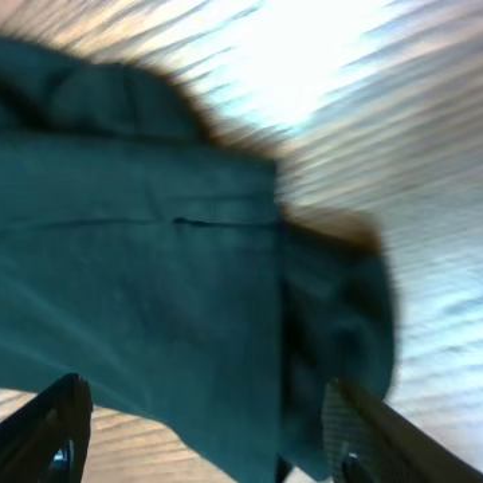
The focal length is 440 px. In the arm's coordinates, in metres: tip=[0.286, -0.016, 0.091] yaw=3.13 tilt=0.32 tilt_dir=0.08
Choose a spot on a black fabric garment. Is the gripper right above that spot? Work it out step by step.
Black fabric garment: pixel (31, 239)
Where the gripper would land: (282, 221)
Error right in the picture: about -0.114 m
Error up in the picture: about -0.018 m
Picture right, in the arm's axes = (cos(yaw), sin(yaw)) = (cos(3.13), sin(3.13)) = (-1.000, 0.012)
Picture up, in the arm's axes = (-sin(yaw), cos(yaw)) = (-0.012, -1.000)
Move = error right * picture right + error up * picture up = -0.114 * (-1.000, 0.012) + (-0.018) * (-0.012, -1.000) = (0.114, 0.017) m
Goal = tip + move = (0.286, -0.016) + (0.114, 0.017) = (0.400, 0.001) m
Distance to move = sqrt(0.114^2 + 0.017^2) = 0.115 m
Lined up (within 0.02 m)? 0.115 >= 0.02, so no
